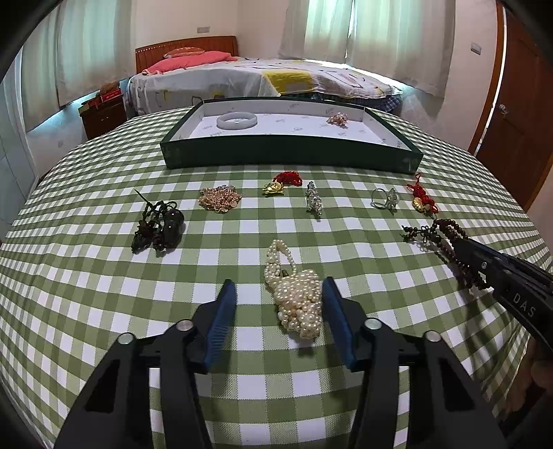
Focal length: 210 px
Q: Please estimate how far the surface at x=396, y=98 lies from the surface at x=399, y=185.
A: approx 150.7 cm
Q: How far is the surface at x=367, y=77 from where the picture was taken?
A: Its depth is about 117.6 cm.
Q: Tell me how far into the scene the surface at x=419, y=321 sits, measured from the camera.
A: Somewhere near 11.4 cm.
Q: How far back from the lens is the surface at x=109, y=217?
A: The surface at x=109, y=217 sits about 16.3 cm away.
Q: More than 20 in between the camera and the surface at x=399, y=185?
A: No.
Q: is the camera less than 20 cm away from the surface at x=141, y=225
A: Yes.
